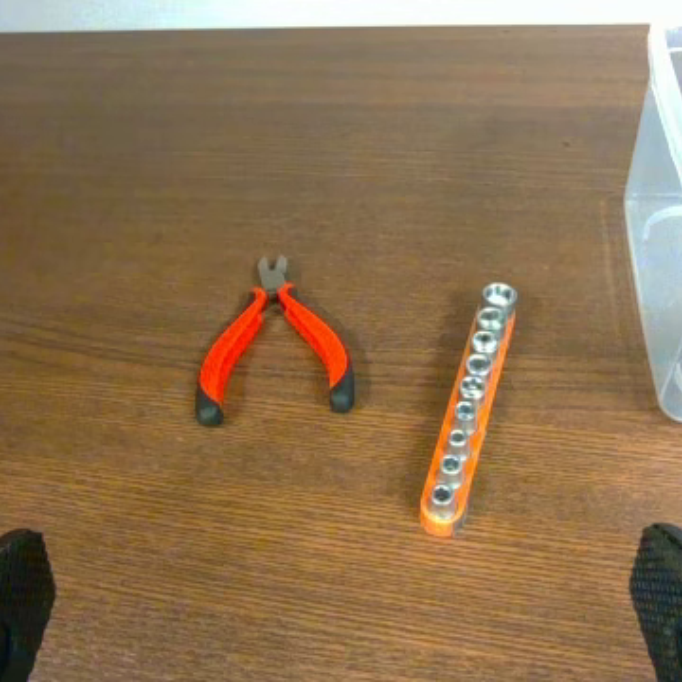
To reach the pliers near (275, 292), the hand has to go left.
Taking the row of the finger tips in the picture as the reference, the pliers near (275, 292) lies above it.
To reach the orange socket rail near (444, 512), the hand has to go right.
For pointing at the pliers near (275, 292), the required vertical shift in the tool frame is down.
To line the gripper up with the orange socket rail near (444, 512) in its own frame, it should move 37 millimeters to the right and 85 millimeters down.
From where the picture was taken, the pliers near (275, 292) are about 321 millimeters away.
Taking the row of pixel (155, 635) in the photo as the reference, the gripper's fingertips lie above it.
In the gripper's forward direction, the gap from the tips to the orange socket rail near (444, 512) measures 107 millimeters.
